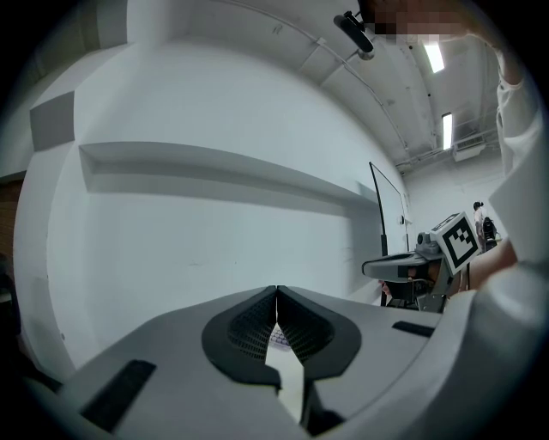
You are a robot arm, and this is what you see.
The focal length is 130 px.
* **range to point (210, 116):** 446 mm.
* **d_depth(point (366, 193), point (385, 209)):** 198 mm.
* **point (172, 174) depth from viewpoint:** 479 mm.
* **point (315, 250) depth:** 800 mm.
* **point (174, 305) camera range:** 398 mm.
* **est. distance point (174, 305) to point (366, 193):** 1521 mm.
